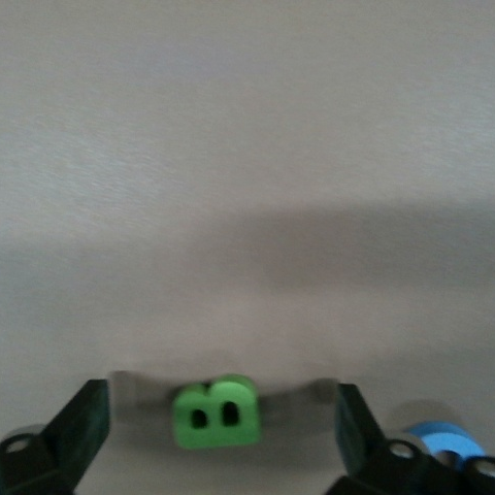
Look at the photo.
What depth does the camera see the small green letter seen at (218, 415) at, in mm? Maybe 149 millimeters.
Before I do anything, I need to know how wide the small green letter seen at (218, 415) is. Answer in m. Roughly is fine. 0.03 meters wide.
